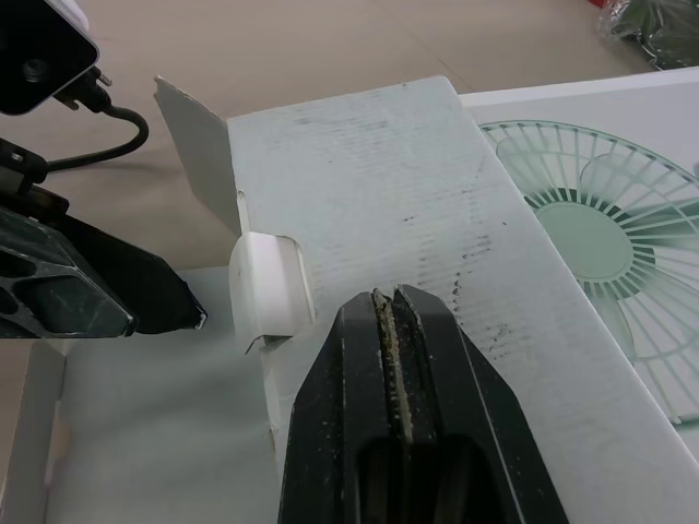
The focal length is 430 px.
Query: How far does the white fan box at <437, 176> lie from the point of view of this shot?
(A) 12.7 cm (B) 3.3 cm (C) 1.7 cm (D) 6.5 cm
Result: (A)
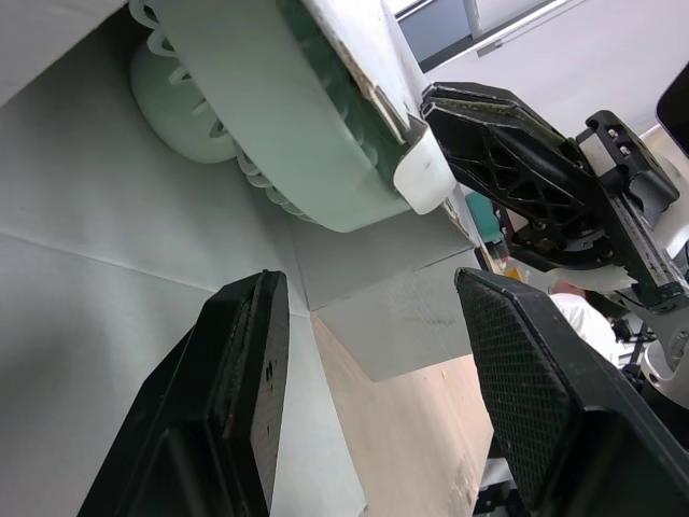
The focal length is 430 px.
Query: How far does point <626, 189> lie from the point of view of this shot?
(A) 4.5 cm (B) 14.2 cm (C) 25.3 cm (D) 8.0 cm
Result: (B)
